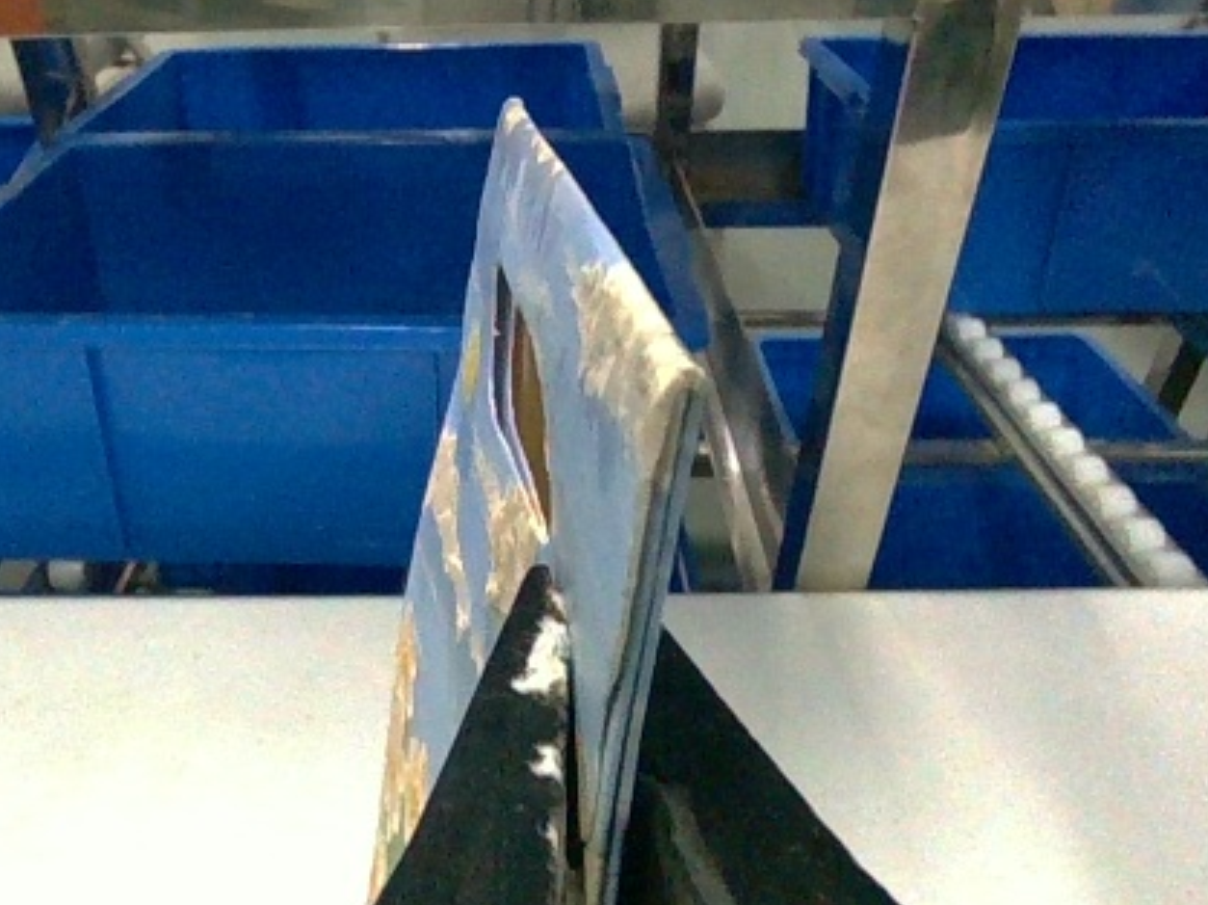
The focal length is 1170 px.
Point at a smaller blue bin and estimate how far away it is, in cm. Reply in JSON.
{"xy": [278, 88], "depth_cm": 126.3}
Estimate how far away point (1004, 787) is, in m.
0.524
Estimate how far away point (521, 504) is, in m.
0.117
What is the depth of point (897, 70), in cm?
42.5
